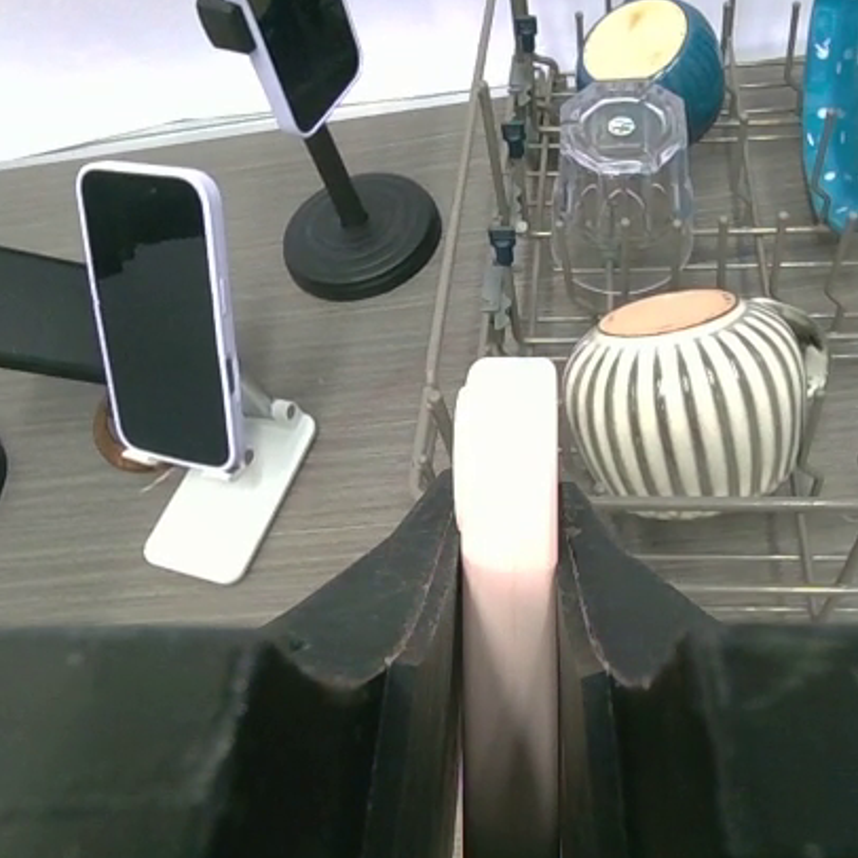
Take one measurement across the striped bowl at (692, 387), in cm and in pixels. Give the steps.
True size ≈ 8.7 cm
Opposite edges: (695, 290), (695, 495)
Apparent size = 495 - 290 = 205 px
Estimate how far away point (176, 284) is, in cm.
38.6
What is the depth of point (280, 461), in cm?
47.8
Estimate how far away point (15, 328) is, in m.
0.426
